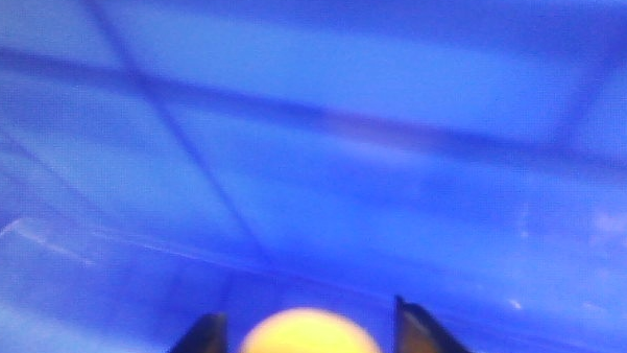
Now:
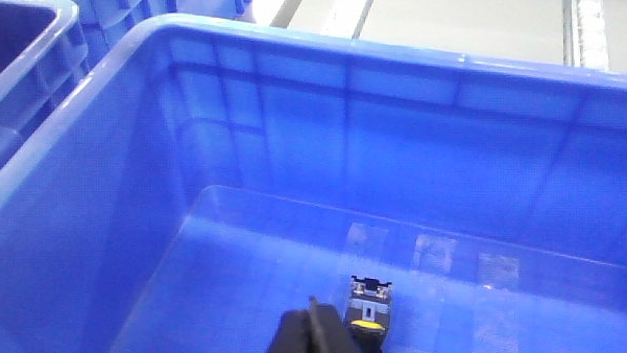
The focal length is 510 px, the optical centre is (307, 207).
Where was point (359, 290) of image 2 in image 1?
out of view
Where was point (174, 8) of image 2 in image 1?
out of view
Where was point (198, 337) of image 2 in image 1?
out of view
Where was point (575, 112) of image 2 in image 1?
out of view
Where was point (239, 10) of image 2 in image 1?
out of view
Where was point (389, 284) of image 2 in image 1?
out of view
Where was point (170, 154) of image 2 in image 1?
out of view
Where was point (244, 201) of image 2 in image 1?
[77, 255]
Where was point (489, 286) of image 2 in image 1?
out of view
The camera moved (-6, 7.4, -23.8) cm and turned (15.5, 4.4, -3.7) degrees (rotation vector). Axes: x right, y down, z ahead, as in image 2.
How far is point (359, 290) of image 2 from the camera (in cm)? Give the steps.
Match in image 1: out of view, so can't triangulate
Estimated depth ~ 34.1 cm
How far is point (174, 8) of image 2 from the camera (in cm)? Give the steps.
Match in image 1: out of view, so can't triangulate
Estimated depth ~ 45.3 cm
